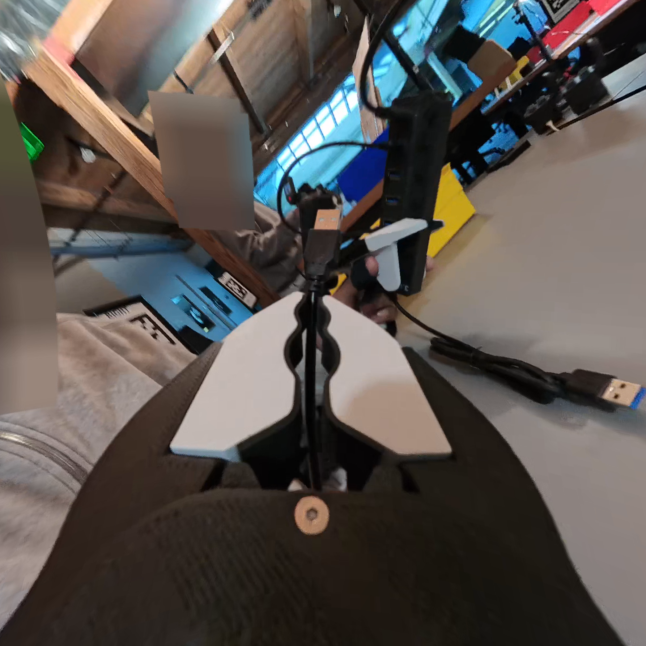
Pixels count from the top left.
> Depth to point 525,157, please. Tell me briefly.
I'd say 59.5 centimetres.
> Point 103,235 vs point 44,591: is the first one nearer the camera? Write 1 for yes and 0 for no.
0
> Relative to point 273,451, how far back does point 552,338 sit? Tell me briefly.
Depth difference is 14.5 centimetres.
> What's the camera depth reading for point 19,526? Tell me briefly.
I'd say 17.9 centimetres.
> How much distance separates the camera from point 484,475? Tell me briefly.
The camera is 6.3 centimetres from point 484,475.
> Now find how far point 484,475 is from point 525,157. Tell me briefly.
Somewhere around 75.0 centimetres.
